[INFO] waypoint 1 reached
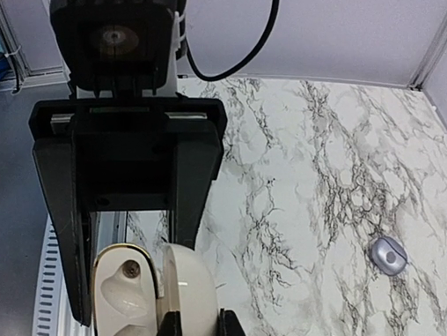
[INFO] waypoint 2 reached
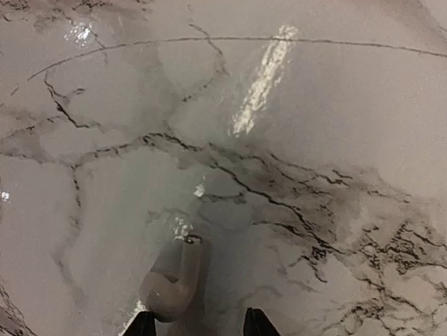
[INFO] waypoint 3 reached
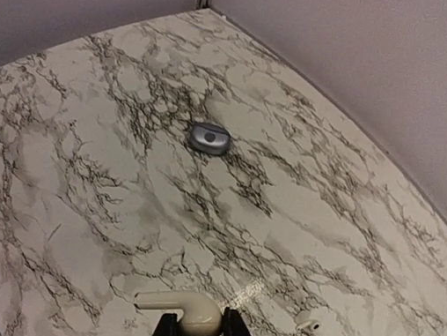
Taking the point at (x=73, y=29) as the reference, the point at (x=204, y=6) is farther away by 199 mm.
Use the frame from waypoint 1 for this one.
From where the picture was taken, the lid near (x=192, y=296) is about 85 mm away.
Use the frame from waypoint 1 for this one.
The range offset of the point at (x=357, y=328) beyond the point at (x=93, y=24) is 280 mm.
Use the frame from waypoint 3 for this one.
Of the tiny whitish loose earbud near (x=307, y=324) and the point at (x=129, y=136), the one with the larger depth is the point at (x=129, y=136).
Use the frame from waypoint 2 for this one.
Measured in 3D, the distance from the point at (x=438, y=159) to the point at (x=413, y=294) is 53 mm.
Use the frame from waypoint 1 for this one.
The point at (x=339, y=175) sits 493 mm from the camera.
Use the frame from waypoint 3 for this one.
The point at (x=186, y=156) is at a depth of 453 mm.
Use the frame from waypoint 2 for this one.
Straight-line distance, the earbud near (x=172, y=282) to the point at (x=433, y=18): 147 mm.
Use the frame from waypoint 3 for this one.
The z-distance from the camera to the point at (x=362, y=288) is 388 mm.
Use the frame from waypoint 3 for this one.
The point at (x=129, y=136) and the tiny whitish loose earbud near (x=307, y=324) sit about 368 mm from each other.
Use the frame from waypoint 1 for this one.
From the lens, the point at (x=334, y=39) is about 620 mm away.
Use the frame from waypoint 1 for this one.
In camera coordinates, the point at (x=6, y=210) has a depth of 398 mm.
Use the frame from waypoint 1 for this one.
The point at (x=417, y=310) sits 366 mm from the camera.
